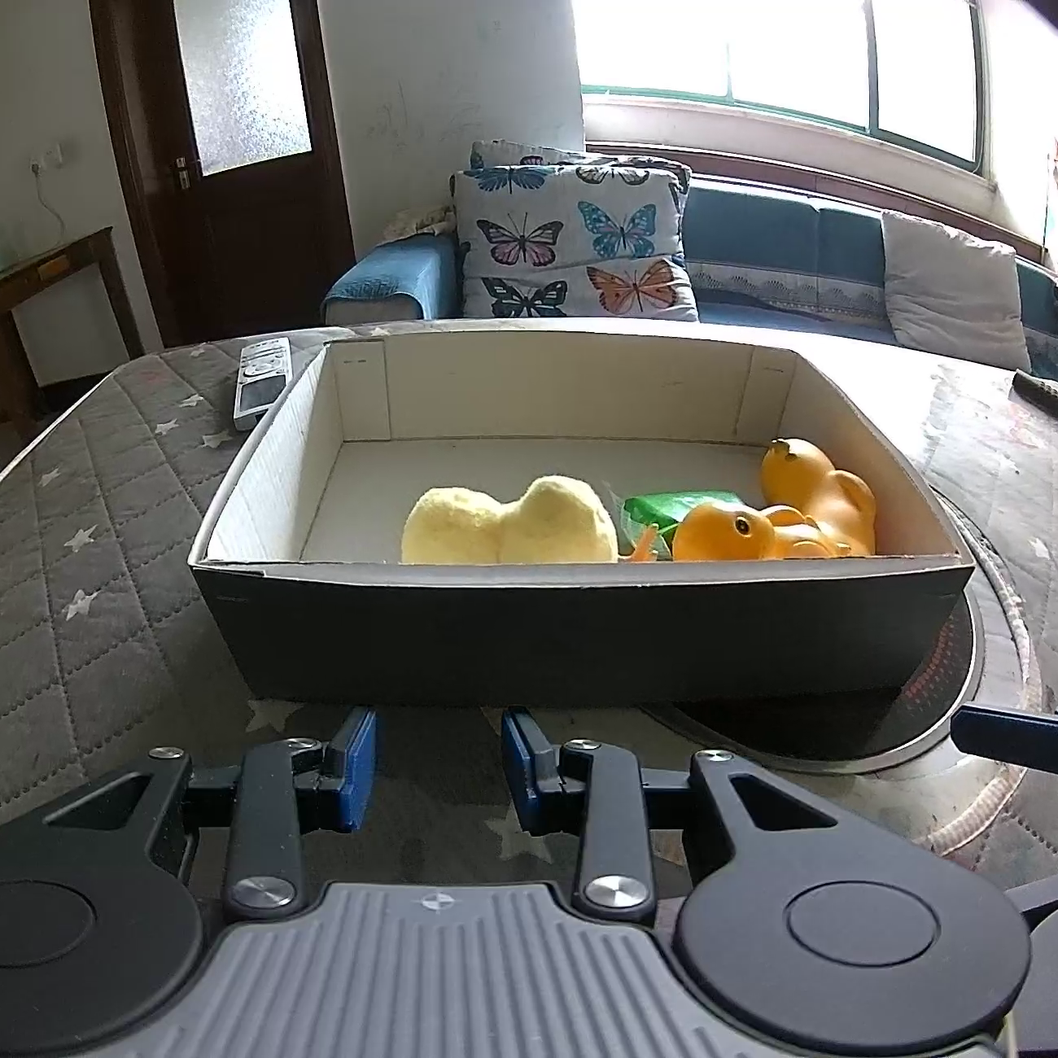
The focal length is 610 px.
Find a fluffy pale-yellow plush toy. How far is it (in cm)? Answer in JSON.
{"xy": [560, 519], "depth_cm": 20.0}
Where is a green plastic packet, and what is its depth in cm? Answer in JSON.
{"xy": [660, 509], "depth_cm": 25.0}
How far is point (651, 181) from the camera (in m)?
1.279
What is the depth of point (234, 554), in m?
0.215
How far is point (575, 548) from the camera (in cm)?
19.9
